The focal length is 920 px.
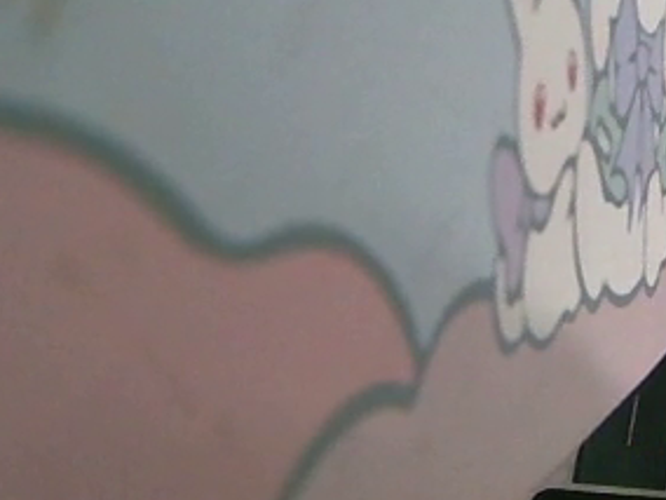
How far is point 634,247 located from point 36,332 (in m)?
0.080

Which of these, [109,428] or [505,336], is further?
[505,336]

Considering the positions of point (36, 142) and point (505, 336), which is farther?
point (505, 336)

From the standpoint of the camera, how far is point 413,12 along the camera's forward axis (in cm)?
6.3

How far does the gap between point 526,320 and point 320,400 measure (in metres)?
0.030

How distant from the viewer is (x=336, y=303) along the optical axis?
0.198ft

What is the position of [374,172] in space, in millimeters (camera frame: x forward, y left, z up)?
(62, -3, 5)

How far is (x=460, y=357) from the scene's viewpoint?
74mm

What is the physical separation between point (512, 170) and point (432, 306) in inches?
0.61

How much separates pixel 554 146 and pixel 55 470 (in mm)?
56

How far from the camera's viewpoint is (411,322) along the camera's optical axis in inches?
2.66

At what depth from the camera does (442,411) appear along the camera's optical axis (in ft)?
0.240

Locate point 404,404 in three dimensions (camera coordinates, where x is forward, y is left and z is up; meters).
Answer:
(0.068, -0.005, -0.011)

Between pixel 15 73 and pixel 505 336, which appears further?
pixel 505 336

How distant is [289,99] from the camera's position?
55 millimetres

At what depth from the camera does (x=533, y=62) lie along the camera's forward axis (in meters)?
0.079

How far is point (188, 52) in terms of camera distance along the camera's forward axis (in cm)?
4.9

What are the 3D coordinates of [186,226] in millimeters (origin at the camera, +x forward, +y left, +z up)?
(50, 8, 1)

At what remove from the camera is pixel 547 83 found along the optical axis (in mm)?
82

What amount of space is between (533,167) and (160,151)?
0.043 m
